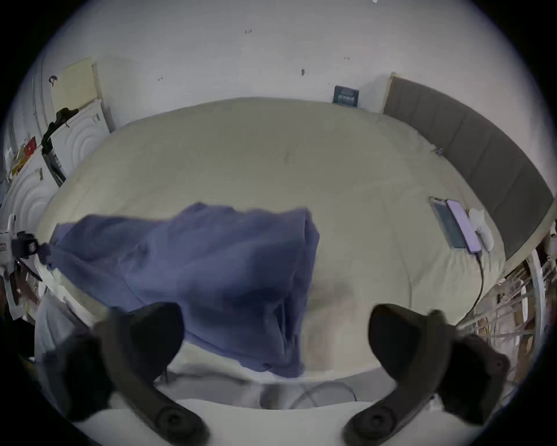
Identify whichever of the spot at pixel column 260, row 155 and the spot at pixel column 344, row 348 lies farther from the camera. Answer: spot at pixel column 260, row 155
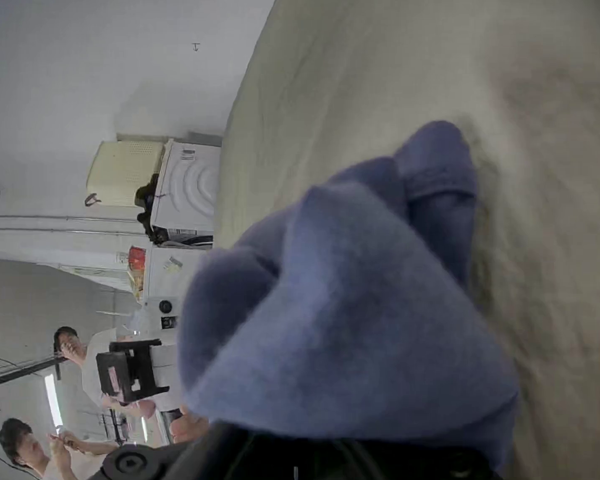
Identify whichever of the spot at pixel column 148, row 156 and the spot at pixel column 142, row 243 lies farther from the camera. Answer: spot at pixel column 142, row 243
